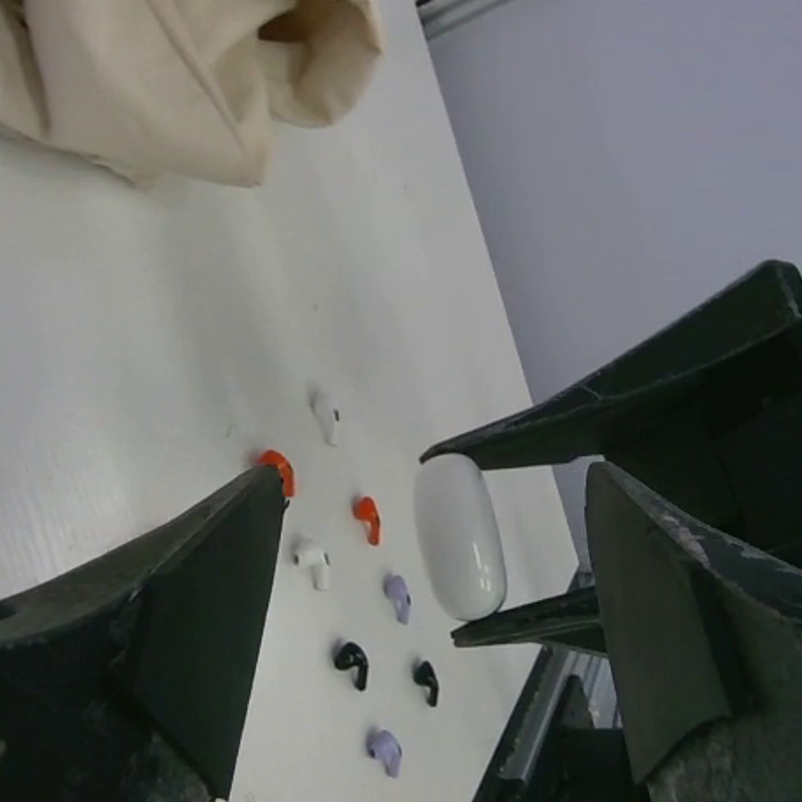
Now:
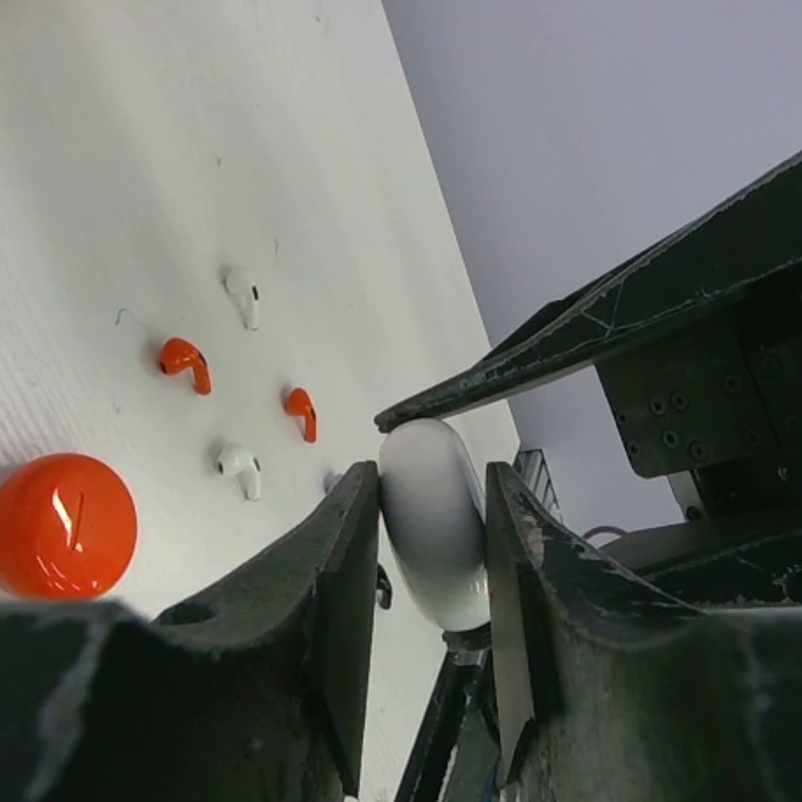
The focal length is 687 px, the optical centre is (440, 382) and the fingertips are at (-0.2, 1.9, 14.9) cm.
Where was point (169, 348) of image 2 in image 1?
[265, 458]
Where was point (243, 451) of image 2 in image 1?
[315, 547]
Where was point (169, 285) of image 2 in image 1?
[269, 407]
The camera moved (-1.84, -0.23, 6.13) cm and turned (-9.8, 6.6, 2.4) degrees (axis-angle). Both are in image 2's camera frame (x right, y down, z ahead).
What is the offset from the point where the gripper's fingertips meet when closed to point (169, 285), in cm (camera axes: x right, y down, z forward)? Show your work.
Match in image 1: (269, 407)
Lens distortion: small
With the camera's turn undone = (269, 407) rotated by (9.8, -6.6, -2.4) degrees = (179, 297)
Disparity in y = 297 - 285 = 12 px
Pixels from centre = 297 - 382 = -85 px
Depth = (focal length · move down - pixels from centre · move ahead) / disparity = (687 · (-0.23) - (-85) · 6.13) / 12 = (-158.01 - (-521.05)) / 12 = 363.04 / 12 = 30.3 cm
Right of the camera = (x - centre x) · depth / focal length = (169 - 440) · 30.3 / 687 = -12.0 cm
Down from the camera = (y - centre y) · depth / focal length = (285 - 382) · 30.3 / 687 = -4.3 cm
From the fingertips = (right, down, depth) - fingertips = (-12.0, -4.3, 30.3) - (-0.2, 1.9, 14.9) = (-11.8, -6.2, 15.4) cm
If I closed now, would that point be between the fingertips? no
